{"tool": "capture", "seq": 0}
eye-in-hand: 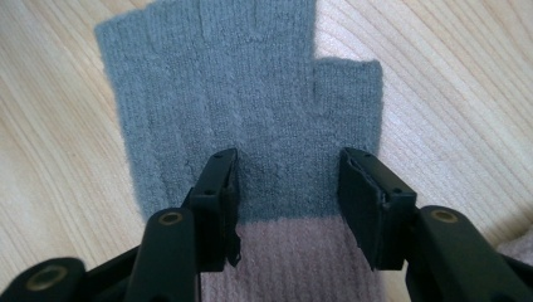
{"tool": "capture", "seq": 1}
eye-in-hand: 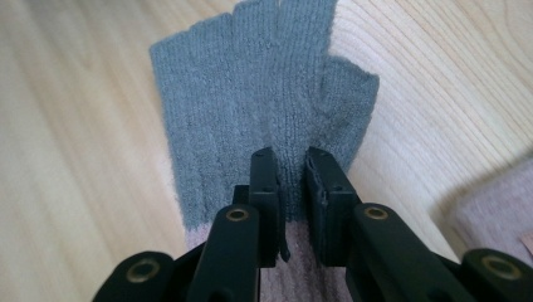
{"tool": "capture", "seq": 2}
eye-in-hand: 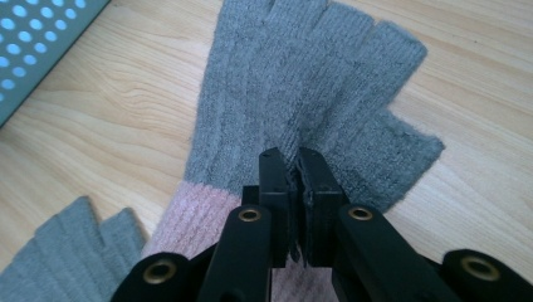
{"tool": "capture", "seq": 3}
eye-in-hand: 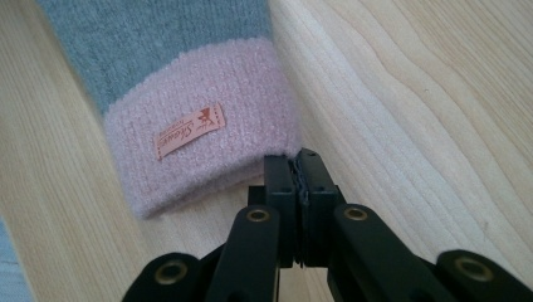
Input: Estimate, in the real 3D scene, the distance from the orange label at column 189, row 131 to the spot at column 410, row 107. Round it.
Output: 12 centimetres
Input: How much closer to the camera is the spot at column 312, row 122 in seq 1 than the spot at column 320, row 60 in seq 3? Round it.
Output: 6 centimetres
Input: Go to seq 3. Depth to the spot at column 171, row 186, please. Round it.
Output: 13 centimetres
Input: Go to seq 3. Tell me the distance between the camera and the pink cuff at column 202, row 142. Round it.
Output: 11 centimetres
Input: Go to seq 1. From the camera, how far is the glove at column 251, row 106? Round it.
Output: 10 centimetres
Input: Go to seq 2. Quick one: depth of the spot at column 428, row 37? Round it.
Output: 24 centimetres
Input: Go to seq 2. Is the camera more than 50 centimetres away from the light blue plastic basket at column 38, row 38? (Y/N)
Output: N
